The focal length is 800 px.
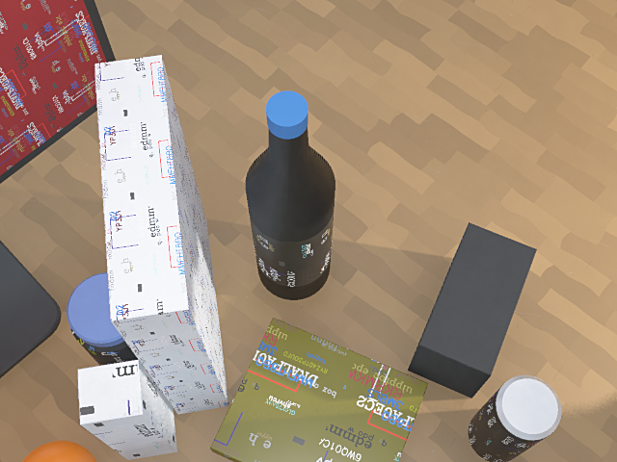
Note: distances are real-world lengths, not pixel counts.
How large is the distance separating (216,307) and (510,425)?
0.314 metres

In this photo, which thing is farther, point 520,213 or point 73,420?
point 520,213

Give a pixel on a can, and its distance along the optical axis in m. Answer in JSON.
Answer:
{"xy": [515, 419], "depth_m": 0.646}

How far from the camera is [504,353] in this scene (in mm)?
806

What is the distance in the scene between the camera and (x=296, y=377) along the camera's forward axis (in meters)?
0.772

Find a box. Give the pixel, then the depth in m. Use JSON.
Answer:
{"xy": [317, 404], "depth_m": 0.761}

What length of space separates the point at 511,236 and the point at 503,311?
0.152m

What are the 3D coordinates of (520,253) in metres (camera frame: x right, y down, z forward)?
(0.198, 0.021, 0.753)

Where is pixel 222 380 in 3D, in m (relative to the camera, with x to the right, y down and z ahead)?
(-0.079, 0.137, 0.735)

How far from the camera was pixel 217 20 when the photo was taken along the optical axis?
38.46 inches

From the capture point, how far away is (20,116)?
0.679 metres

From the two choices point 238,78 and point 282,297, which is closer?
point 282,297

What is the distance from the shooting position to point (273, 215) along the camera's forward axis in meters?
0.656

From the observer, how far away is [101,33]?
683 mm

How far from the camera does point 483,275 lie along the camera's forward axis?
2.439ft

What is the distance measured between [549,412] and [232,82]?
20.38 inches

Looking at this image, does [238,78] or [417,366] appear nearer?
[417,366]

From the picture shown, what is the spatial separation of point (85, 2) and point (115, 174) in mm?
174

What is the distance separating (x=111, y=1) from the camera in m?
0.989
